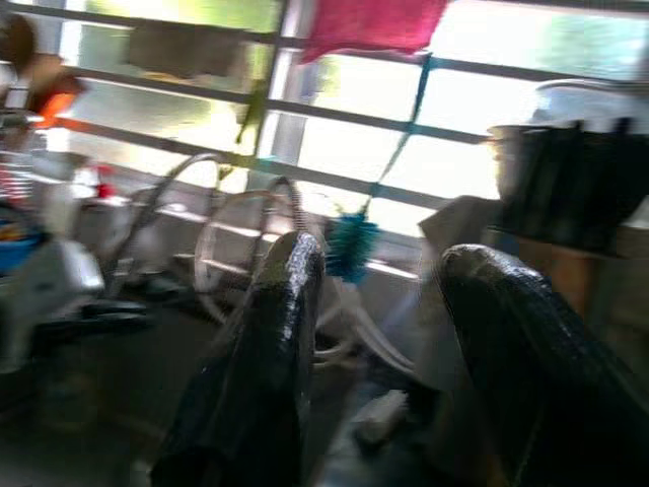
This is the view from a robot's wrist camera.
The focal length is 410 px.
How far away does the spot at pixel (426, 263) sit from the point where this was shot? No need to be exact. Reply in plain English. Answer: The depth is 477 millimeters.
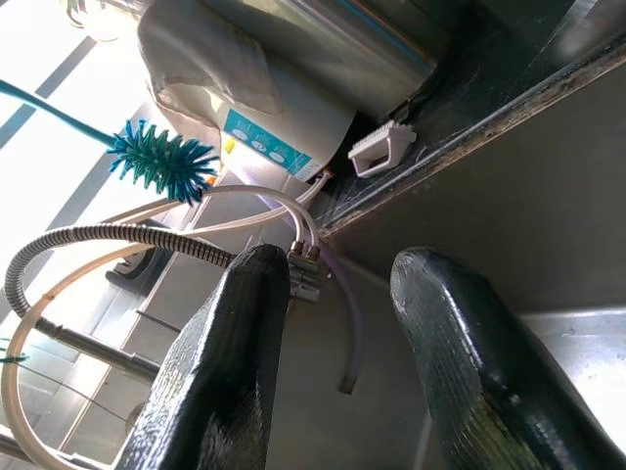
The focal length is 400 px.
How far away does the spot at pixel (573, 100) sit from the point where this was shot? No need to be exact. Reply in plain English. Answer: The depth is 200 millimeters.
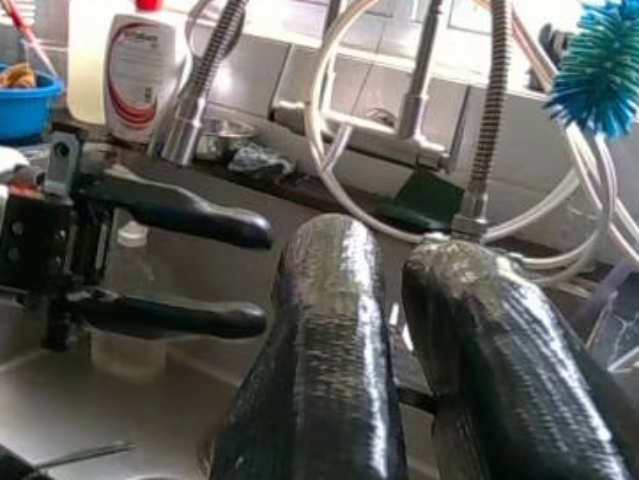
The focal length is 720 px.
How far away does the spot at pixel (558, 248) sit from the point where this was shot? No need to be exact. Reply in plain English. Answer: The depth is 599 millimeters.
